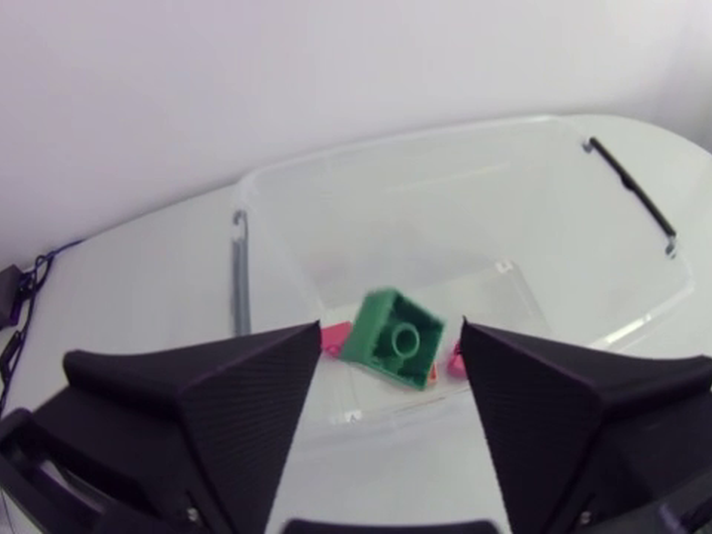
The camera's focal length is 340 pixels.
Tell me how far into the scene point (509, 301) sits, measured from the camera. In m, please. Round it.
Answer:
Looks like 0.34 meters.
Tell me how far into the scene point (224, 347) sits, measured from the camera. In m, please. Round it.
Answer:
Looks like 0.07 meters.
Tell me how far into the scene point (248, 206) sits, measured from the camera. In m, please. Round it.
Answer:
Looks like 0.22 meters.
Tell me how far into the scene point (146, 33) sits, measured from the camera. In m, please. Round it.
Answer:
Looks like 0.28 meters.
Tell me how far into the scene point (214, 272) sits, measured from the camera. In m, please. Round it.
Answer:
Looks like 0.41 meters.
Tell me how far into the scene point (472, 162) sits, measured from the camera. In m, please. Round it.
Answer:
Looks like 0.26 meters.
